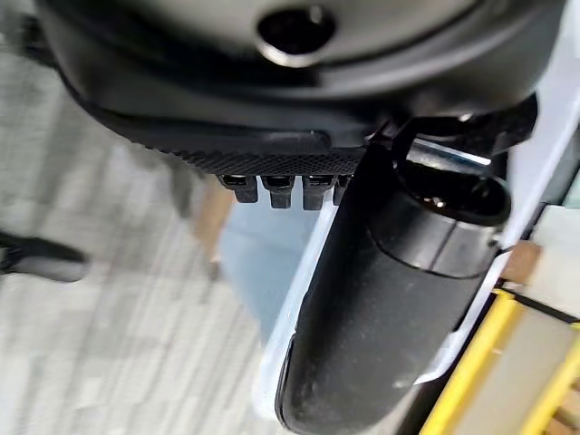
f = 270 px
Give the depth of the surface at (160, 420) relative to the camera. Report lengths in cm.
76.8 centimeters
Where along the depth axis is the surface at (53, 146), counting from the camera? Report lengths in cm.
44.7 centimeters
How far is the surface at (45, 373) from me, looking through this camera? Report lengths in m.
0.558 meters
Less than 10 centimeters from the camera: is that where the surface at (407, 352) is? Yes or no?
yes
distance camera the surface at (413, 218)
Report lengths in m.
0.056 meters
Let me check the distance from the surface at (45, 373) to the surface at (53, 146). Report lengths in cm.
46.4 centimeters
